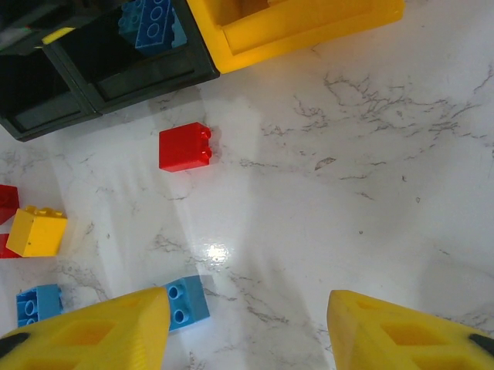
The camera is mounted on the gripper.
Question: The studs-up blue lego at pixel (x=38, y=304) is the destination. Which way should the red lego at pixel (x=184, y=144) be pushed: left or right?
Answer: Left

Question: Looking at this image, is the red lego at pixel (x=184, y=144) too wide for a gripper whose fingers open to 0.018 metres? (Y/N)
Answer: Y

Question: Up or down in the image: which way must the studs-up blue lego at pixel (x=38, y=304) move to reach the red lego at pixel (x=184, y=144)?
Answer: Up

